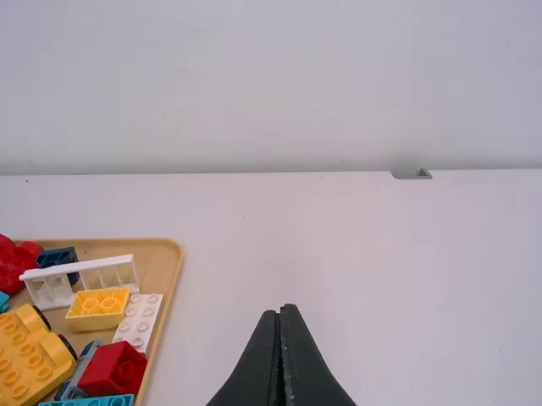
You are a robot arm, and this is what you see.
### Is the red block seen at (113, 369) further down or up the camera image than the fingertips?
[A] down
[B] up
A

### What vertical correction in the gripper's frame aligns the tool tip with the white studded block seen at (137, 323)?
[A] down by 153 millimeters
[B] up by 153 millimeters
A

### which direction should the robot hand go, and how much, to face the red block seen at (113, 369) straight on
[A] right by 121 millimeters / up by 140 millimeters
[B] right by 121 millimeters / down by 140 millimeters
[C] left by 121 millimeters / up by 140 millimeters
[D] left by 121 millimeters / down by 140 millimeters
D

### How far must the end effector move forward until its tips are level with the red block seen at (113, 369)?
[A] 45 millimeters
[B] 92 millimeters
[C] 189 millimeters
B

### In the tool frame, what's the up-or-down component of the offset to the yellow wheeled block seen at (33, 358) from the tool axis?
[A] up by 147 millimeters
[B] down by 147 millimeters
B

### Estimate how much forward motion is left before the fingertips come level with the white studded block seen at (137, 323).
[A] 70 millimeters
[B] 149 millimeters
B

